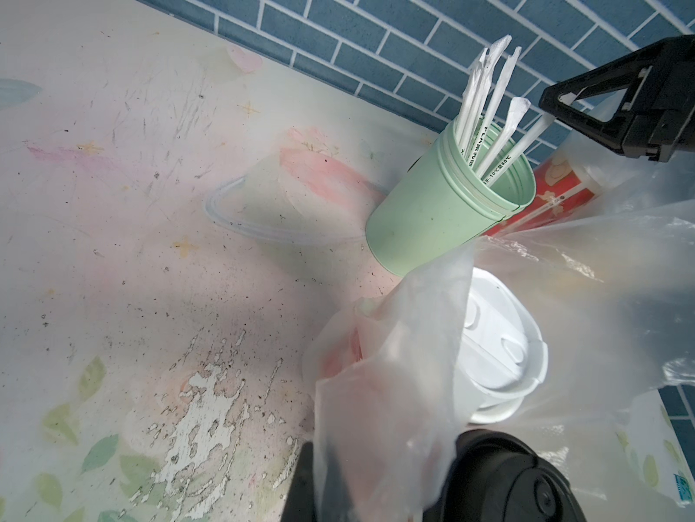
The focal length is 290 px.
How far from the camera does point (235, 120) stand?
0.380m

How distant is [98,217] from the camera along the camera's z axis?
0.843ft

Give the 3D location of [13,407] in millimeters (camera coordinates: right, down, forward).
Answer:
(-243, 99, 181)

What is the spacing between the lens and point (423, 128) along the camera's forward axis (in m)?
0.571

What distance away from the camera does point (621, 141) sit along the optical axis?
23.9 cm

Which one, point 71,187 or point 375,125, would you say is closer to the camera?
point 71,187

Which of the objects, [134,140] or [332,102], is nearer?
[134,140]

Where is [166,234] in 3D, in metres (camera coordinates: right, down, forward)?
(-0.185, -0.024, 0.280)

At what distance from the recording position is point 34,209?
235 mm

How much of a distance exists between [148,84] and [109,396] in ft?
1.087

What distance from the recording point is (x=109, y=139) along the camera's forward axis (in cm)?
29.1

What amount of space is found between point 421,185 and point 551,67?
0.407 metres

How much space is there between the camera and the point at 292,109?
0.435m

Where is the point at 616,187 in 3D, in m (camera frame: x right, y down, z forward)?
(0.288, -0.073, 0.356)

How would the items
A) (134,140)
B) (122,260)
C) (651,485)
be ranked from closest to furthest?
(122,260)
(134,140)
(651,485)

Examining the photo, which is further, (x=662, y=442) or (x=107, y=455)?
(x=662, y=442)

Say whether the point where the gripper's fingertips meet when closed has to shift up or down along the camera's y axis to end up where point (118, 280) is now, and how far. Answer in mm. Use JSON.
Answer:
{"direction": "up", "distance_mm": 40}

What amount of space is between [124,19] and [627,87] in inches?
21.07

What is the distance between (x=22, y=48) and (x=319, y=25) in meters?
0.359

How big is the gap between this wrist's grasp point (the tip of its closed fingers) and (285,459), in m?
0.202

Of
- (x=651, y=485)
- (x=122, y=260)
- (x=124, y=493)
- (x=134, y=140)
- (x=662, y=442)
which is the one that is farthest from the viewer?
(x=662, y=442)

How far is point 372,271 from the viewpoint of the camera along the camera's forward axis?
387 millimetres

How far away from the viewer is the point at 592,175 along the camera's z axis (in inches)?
14.30

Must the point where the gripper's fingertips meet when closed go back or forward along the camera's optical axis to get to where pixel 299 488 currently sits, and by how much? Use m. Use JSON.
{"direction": "back", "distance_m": 0.024}

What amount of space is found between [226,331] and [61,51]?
347 mm

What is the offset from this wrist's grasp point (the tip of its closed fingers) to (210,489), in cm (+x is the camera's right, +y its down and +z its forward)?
(-10.1, 11.8, 12.6)

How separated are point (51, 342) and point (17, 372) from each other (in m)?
0.027
